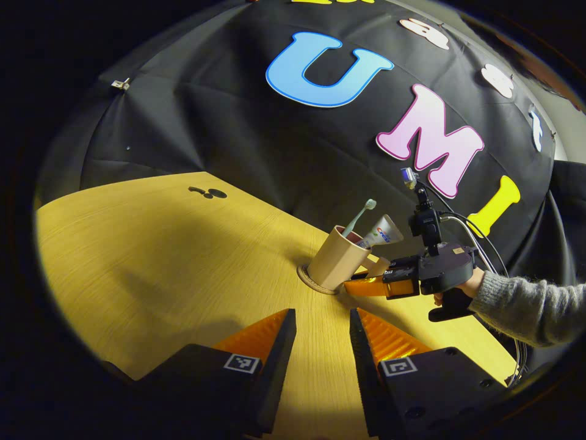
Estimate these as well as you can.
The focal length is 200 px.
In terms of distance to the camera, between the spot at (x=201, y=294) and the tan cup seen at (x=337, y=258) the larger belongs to the tan cup seen at (x=337, y=258).
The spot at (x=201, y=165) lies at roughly 574mm from the camera.
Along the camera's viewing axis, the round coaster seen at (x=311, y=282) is 311mm out.
